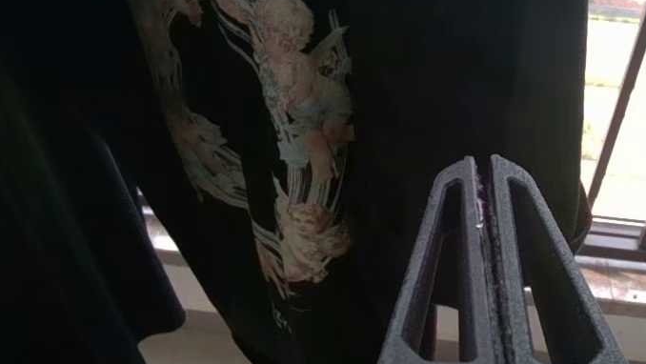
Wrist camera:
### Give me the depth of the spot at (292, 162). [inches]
6.1 inches or so.

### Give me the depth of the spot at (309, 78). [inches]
5.8 inches or so.

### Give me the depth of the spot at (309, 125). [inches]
5.9 inches or so.

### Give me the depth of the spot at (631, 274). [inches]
45.5 inches or so.

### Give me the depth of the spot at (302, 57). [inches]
5.8 inches or so.

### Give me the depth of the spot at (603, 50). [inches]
36.6 inches or so.

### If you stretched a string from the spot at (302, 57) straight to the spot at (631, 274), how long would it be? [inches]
About 47.4 inches, straight-line.

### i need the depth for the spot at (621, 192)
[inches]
The depth is 44.1 inches.

